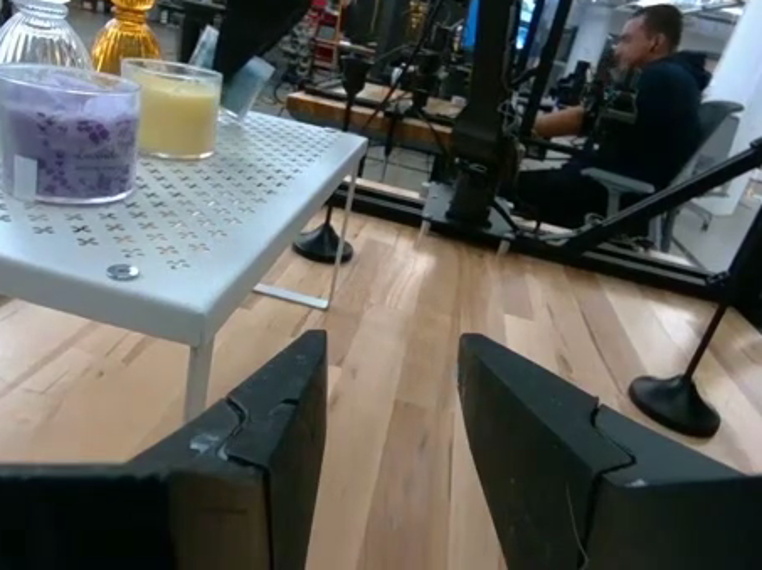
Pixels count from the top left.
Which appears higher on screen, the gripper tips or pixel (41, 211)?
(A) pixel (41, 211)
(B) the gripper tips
(A)
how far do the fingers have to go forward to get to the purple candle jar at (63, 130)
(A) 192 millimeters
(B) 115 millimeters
(B)
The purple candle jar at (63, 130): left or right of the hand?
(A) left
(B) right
(A)
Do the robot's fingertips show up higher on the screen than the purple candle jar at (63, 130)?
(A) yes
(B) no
(B)
